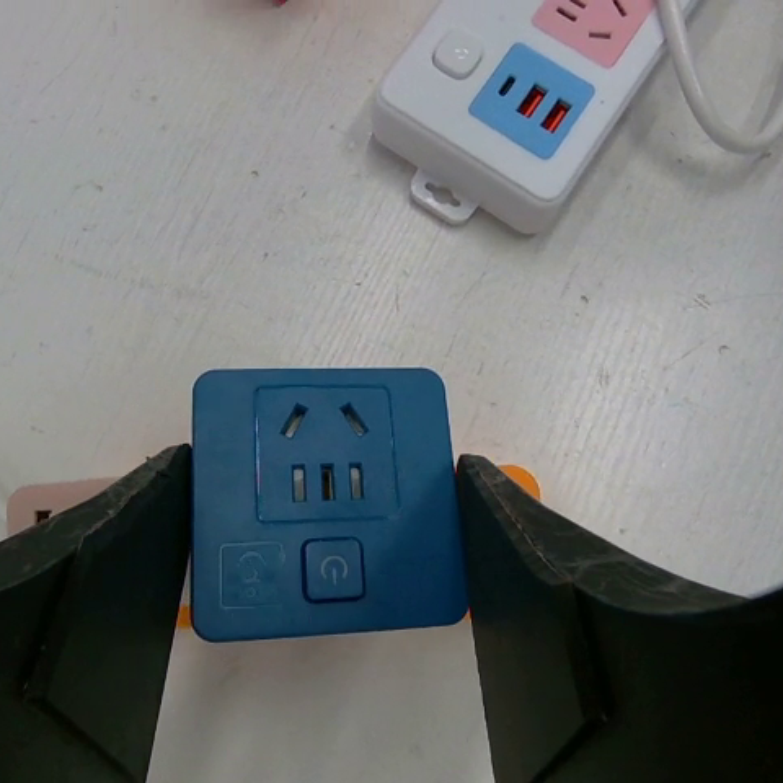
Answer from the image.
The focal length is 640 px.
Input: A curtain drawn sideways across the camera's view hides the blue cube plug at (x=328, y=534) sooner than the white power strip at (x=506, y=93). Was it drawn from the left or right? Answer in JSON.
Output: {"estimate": "left"}
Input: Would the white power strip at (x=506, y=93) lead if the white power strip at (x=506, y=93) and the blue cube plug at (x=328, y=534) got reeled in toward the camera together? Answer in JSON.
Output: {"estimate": "no"}
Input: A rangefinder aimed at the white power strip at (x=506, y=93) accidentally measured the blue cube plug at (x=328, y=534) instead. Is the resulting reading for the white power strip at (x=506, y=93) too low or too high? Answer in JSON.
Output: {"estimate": "too low"}
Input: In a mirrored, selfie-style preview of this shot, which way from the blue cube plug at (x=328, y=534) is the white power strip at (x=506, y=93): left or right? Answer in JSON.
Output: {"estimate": "left"}
